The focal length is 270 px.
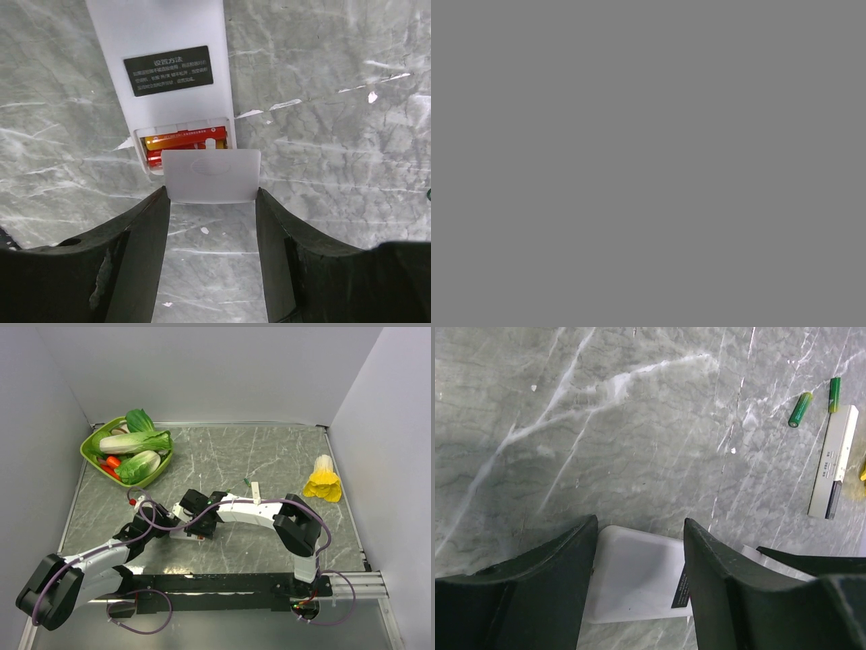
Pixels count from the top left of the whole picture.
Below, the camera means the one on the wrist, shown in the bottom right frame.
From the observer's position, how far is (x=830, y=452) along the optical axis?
35.2cm

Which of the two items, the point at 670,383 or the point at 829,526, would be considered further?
the point at 829,526

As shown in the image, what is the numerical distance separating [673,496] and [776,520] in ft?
0.569

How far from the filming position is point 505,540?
12.4cm

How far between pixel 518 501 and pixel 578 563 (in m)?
0.042

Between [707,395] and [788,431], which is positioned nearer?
[707,395]

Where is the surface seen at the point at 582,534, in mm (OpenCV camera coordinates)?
(-31, 21, 121)

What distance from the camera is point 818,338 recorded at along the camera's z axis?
30.3cm

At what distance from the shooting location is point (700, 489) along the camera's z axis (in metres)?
0.210

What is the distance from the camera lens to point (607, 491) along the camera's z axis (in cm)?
15.6

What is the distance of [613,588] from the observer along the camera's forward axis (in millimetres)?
149

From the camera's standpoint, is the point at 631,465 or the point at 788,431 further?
the point at 788,431

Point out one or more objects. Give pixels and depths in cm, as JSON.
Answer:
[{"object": "narrow white-and-black bar", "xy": [835, 461], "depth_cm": 34.8}]

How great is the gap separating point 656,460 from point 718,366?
0.295 feet

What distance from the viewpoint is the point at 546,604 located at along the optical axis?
81 millimetres

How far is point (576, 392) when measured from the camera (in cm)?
13.5

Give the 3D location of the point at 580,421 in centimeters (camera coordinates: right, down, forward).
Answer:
(-3.6, -3.5, 13.9)

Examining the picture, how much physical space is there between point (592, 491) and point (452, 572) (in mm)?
72
